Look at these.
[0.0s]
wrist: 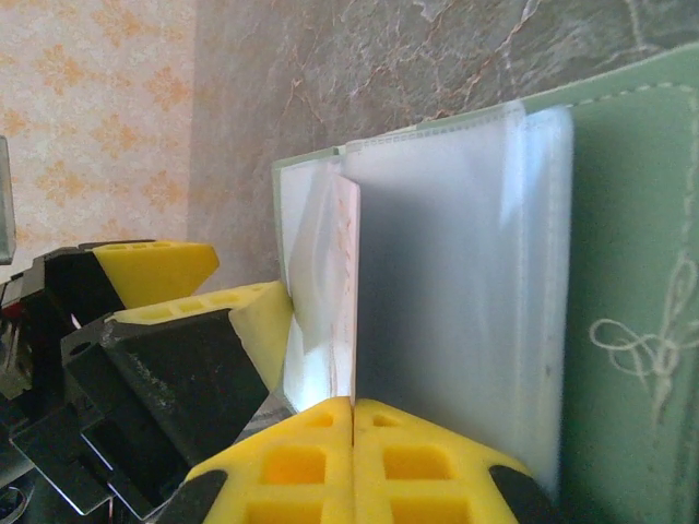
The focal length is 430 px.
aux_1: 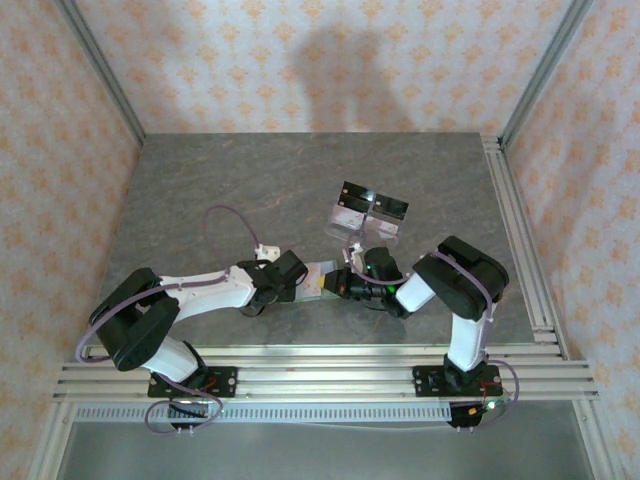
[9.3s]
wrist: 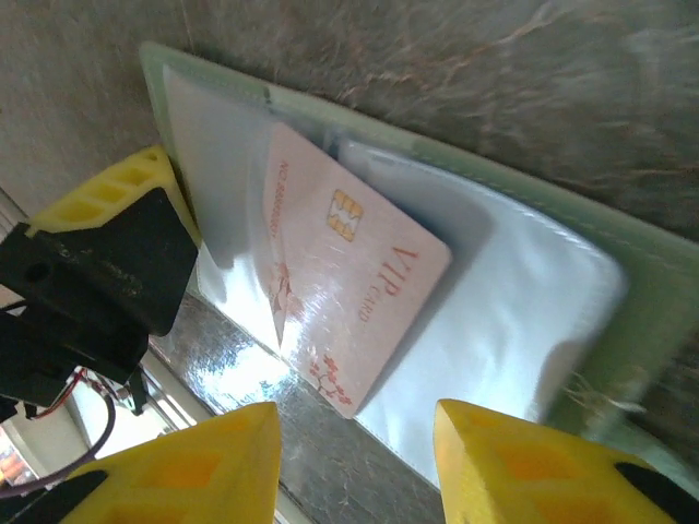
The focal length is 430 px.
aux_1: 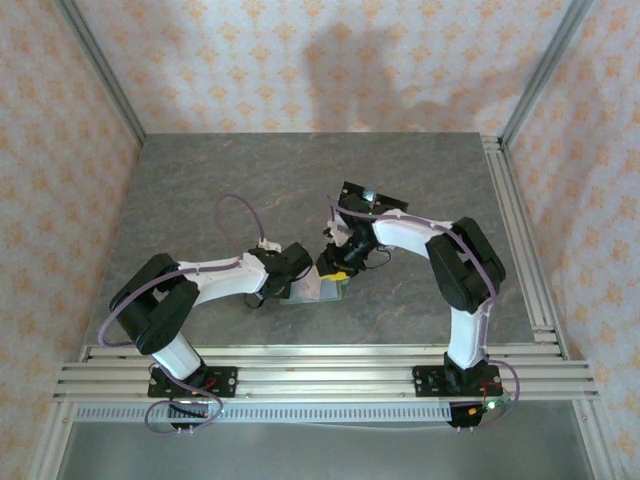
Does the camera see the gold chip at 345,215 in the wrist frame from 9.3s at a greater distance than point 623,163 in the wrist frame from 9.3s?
yes
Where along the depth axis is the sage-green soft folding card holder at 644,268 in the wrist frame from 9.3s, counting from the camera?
The sage-green soft folding card holder at 644,268 in the wrist frame from 9.3s appears at a camera distance of 0.074 m.
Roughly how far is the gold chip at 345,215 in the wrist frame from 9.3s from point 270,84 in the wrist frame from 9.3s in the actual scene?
A straight line from the gold chip at 345,215 in the wrist frame from 9.3s to point 270,84 in the wrist frame from 9.3s would be 0.042 m long.
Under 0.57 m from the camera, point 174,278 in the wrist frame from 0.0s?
yes
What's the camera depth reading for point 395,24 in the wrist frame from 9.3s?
Measured from the camera, point 395,24 in the wrist frame from 9.3s is 0.086 m away.
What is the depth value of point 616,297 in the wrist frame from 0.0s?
Point 616,297 in the wrist frame from 0.0s is at a depth of 0.061 m.
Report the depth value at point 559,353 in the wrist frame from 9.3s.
Point 559,353 in the wrist frame from 9.3s appears at a camera distance of 0.088 m.
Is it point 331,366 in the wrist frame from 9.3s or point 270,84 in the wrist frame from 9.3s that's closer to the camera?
Comparing point 331,366 in the wrist frame from 9.3s with point 270,84 in the wrist frame from 9.3s, the nearer to the camera is point 270,84 in the wrist frame from 9.3s.
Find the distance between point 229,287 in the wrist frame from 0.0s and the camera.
From where the picture was taken, point 229,287 in the wrist frame from 0.0s is about 0.320 m away.
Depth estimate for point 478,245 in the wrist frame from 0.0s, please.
Relative to the camera, point 478,245 in the wrist frame from 0.0s sits at a depth of 0.076 m.
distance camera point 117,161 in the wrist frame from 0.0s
The camera sees point 117,161 in the wrist frame from 0.0s at a depth of 0.578 m.
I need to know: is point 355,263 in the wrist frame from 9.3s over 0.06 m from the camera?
yes
